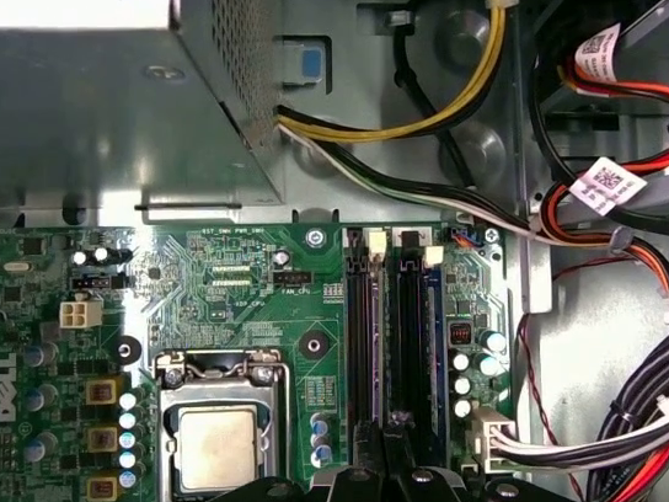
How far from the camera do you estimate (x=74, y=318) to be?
0.608 ft

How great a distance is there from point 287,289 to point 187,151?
0.298ft

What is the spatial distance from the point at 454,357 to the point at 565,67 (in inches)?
4.42

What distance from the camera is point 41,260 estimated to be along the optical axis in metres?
0.20

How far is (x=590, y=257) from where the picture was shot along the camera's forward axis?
21.5 cm

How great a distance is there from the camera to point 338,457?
0.640 feet

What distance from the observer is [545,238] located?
0.622 ft

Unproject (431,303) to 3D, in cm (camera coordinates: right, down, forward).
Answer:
(3.7, 2.0, 18.5)

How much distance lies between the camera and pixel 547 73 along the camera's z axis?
7.10 inches

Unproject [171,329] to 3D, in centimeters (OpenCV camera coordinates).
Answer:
(-6.5, 3.1, 19.8)

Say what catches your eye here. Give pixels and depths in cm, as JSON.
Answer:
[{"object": "processor socket", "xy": [217, 443], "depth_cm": 19.0}]

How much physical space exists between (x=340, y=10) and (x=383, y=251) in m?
0.11

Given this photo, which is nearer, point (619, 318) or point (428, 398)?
point (428, 398)

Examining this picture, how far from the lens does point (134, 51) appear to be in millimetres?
65

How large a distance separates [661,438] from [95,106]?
173mm

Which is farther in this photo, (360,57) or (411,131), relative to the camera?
(360,57)

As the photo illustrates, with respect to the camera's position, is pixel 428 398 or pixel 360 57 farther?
pixel 360 57

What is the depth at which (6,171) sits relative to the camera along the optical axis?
0.14m
